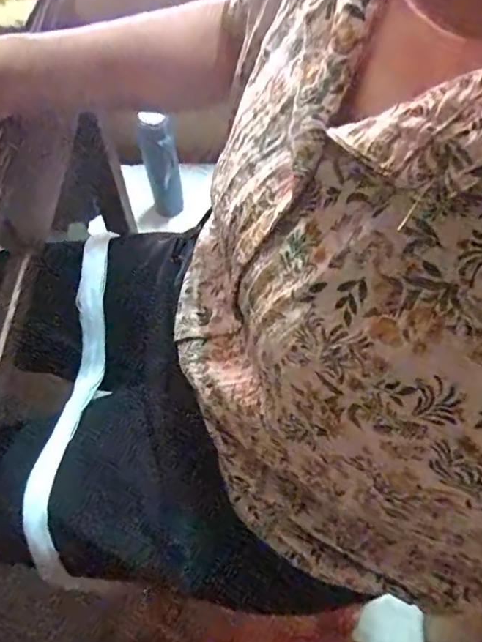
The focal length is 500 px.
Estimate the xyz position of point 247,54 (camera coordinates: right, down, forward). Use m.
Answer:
(0.005, -0.204, 0.387)

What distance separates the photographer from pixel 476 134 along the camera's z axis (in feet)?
0.476

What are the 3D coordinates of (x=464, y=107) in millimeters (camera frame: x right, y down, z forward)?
(66, -63, 149)

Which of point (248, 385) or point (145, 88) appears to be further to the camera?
point (145, 88)

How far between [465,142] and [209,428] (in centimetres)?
26.1

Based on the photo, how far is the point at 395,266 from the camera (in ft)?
0.601

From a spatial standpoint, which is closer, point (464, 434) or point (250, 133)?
point (464, 434)

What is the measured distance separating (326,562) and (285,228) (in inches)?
9.36

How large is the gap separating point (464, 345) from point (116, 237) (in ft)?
1.537

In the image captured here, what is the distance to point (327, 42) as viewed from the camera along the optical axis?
0.690 ft

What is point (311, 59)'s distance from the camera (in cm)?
21.9

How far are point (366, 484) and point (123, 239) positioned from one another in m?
0.423

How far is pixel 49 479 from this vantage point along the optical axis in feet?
1.526

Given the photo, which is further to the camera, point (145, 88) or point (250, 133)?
point (145, 88)

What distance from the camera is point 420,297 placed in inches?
6.97

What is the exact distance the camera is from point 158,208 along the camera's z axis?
3.594ft

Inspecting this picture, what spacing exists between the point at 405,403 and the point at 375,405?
0.042 ft

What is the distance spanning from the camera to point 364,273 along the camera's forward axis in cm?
19.3

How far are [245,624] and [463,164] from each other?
0.685 m

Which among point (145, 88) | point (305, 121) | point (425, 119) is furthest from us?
point (145, 88)

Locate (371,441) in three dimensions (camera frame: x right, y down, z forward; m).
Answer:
(0.055, 0.051, 0.210)

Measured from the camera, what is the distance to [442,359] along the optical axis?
0.173m

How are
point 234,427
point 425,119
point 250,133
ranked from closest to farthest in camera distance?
1. point 425,119
2. point 250,133
3. point 234,427
